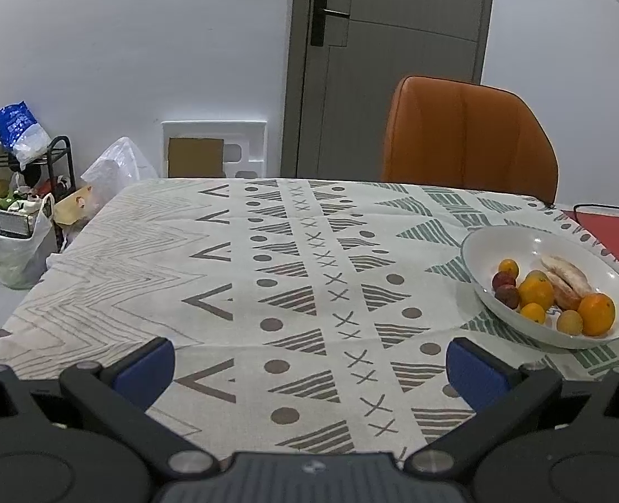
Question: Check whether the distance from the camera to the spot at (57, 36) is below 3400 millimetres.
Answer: Yes

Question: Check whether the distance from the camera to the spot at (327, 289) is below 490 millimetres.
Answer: Yes

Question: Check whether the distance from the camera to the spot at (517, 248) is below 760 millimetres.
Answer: Yes

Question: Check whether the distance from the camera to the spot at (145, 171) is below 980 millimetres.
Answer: No

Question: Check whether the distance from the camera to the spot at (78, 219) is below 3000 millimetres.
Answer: Yes

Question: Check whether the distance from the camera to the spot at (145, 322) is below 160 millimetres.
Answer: No

